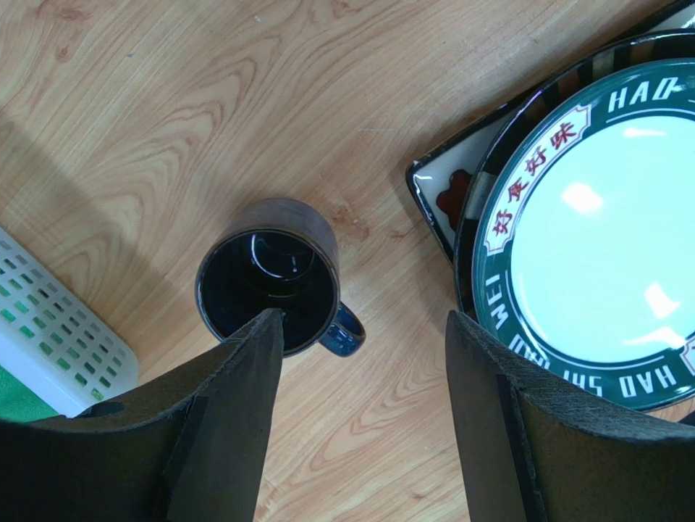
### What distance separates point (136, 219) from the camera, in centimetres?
27.8 centimetres.

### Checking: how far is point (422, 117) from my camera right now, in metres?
0.264 metres.

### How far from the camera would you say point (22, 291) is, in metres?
0.236 metres.

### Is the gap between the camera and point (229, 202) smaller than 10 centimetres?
No.

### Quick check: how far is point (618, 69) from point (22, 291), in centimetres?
31.6 centimetres.

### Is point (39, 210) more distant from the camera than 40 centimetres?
No.

